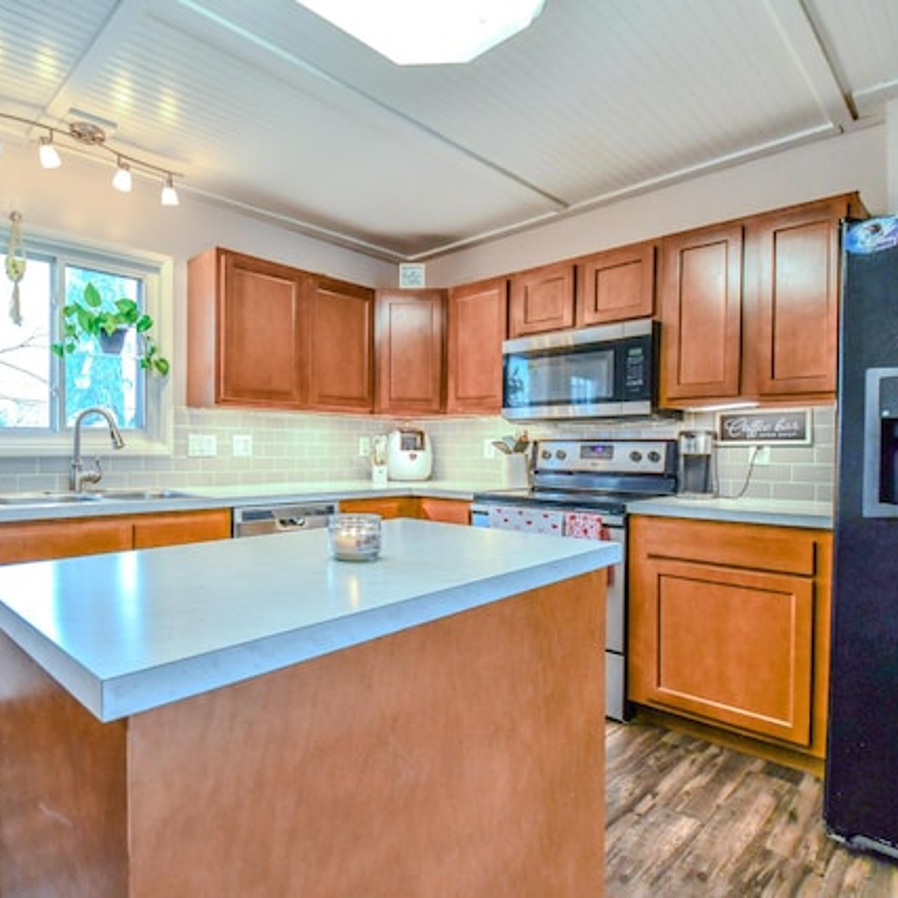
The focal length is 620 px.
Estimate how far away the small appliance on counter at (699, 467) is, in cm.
283.6
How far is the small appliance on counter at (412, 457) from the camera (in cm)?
391.0
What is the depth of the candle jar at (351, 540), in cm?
116.9
